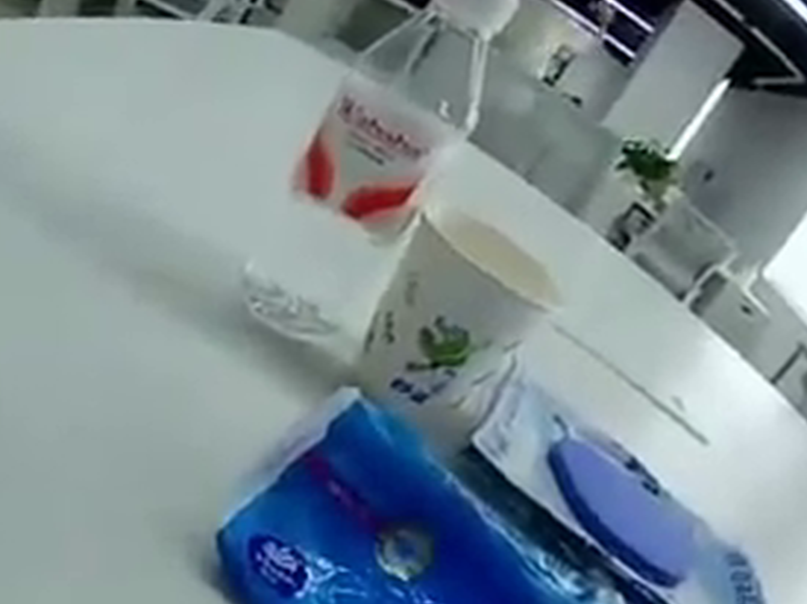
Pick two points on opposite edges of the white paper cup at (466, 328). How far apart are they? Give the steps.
True span ≈ 5.8 cm
Opposite edges: (389, 290), (515, 353)
Span in pixels = √((515 − 389)² + (353 − 290)²) = 141 px
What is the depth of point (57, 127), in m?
0.32
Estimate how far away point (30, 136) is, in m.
0.30
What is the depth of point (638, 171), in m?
3.22
